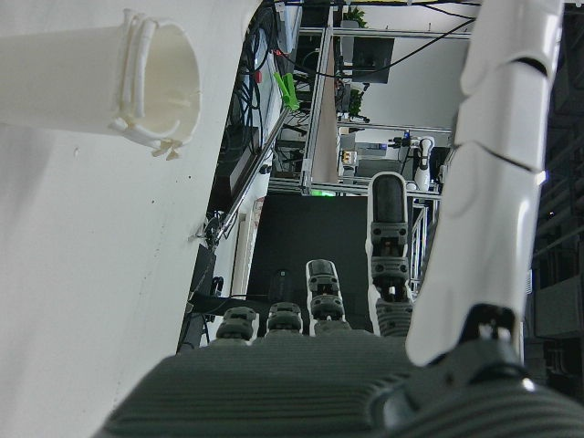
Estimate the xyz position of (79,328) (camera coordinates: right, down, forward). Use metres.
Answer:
(-0.184, 0.092, 0.366)

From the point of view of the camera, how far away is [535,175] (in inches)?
3.03

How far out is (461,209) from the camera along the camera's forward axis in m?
0.079

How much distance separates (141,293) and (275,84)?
2.632ft

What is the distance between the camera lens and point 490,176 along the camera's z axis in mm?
77

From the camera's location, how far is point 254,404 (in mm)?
75

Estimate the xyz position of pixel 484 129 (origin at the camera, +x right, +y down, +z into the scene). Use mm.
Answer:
(36, -18, 80)

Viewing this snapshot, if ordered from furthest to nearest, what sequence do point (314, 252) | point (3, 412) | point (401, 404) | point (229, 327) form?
point (314, 252), point (3, 412), point (229, 327), point (401, 404)

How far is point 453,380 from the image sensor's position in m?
0.069

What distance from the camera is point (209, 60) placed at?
60.5cm

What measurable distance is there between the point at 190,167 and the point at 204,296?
0.795 feet

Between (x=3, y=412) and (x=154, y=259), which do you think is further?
(x=154, y=259)

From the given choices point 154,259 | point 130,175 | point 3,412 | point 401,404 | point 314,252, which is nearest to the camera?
point 401,404

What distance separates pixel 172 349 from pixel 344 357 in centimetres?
51.9

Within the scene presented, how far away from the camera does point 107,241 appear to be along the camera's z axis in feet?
1.295

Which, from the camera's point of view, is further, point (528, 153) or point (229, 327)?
point (229, 327)

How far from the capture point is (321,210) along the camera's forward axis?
84.0 cm

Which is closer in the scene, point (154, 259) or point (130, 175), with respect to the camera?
point (130, 175)

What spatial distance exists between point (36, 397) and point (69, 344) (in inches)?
1.81

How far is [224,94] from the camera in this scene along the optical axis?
2.199ft

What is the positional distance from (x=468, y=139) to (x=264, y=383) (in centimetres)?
6.1

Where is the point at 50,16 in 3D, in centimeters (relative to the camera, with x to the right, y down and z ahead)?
(-17.4, -14.8, 30.3)

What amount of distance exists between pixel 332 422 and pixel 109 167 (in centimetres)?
37.4
